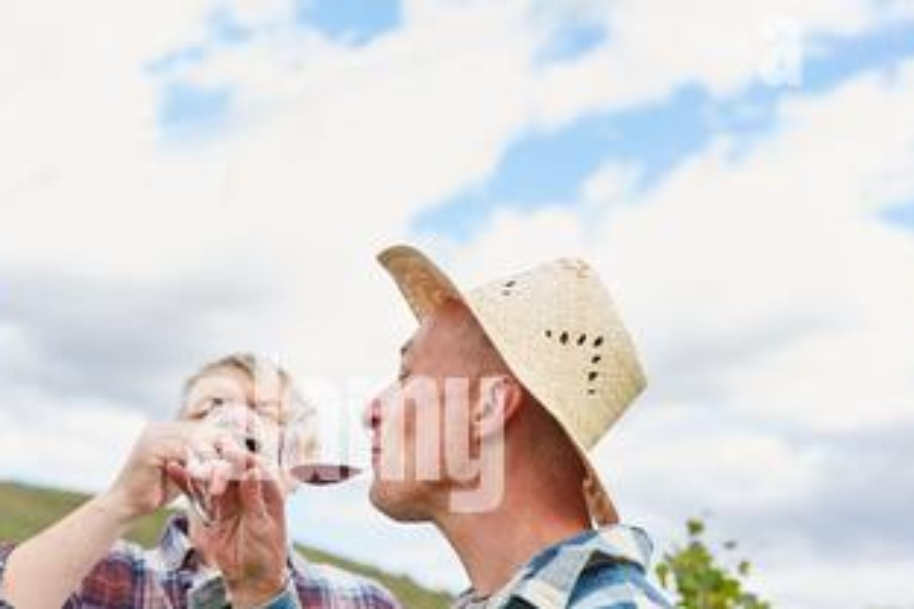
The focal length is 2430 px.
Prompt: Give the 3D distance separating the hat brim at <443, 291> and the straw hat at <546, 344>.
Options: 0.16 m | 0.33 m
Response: 0.16 m

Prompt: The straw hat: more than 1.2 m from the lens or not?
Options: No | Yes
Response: Yes

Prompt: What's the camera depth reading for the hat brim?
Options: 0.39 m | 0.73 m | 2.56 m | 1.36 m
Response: 2.56 m

